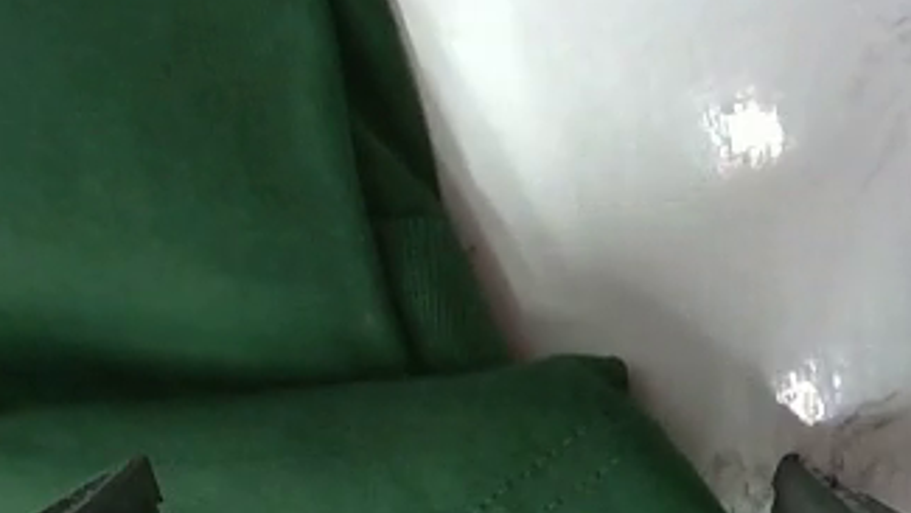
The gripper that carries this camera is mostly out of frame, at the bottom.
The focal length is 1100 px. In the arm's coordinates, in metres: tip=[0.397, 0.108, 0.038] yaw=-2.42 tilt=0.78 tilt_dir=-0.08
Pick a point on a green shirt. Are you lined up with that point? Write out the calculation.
Green shirt: pixel (82, 203)
Going straight down, the gripper lands at: (502, 468)
Gap right in the picture: about -0.084 m
Gap up in the picture: about 0.029 m
Picture right, in the arm's axes = (cos(yaw), sin(yaw)) = (cos(-2.42), sin(-2.42)) = (-0.751, -0.661)
Picture up, in the arm's axes = (-sin(yaw), cos(yaw)) = (0.661, -0.751)
Move = gap right * picture right + gap up * picture up = -0.084 * (-0.751, -0.661) + 0.029 * (0.661, -0.751) = (0.082, 0.034) m
New position = tip + move = (0.397, 0.108) + (0.082, 0.034) = (0.479, 0.142) m
Distance to move = sqrt(0.082^2 + 0.034^2) = 0.089 m
Lined up (within 0.02 m)? 0.089 >= 0.02, so no
